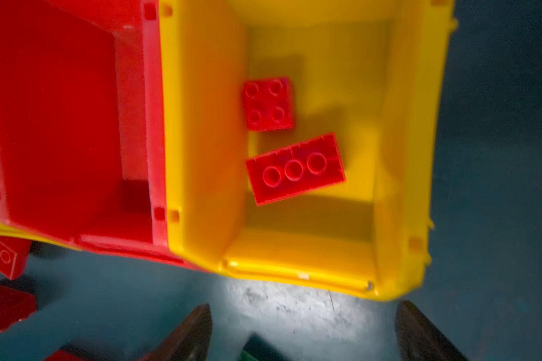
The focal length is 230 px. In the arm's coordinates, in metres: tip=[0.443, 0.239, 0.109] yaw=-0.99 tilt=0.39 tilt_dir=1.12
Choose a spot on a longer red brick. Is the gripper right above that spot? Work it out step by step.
Longer red brick: at (295, 168)
Going straight down, the gripper lands at: (317, 273)
Offset right in the image ≈ -0.018 m
Offset up in the image ≈ 0.058 m
Image right, in the arm's axes = (cos(yaw), sin(yaw)) = (cos(-0.99), sin(-0.99)) = (0.549, -0.836)
Image up, in the arm's axes = (-sin(yaw), cos(yaw)) = (0.836, 0.549)
Move = offset right × image right + offset up × image up = -0.018 × (0.549, -0.836) + 0.058 × (0.836, 0.549) = (0.039, 0.047) m
Target = tip + move = (0.443, 0.239) + (0.039, 0.047) = (0.482, 0.286) m
Length of the move = √(0.039² + 0.047²) = 0.061 m
Lined up (within 0.02 m)? 0.061 ≥ 0.02, so no
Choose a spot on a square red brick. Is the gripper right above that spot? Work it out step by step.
Square red brick: at (268, 104)
Going straight down, the gripper lands at: (317, 273)
Offset right in the image ≈ -0.036 m
Offset up in the image ≈ 0.097 m
Image right, in the arm's axes = (cos(yaw), sin(yaw)) = (cos(-0.99), sin(-0.99)) = (0.549, -0.836)
Image up, in the arm's axes = (-sin(yaw), cos(yaw)) = (0.836, 0.549)
Move = offset right × image right + offset up × image up = -0.036 × (0.549, -0.836) + 0.097 × (0.836, 0.549) = (0.061, 0.083) m
Target = tip + move = (0.443, 0.239) + (0.061, 0.083) = (0.504, 0.322) m
Length of the move = √(0.061² + 0.083²) = 0.103 m
Lined up (within 0.02 m)? 0.103 ≥ 0.02, so no
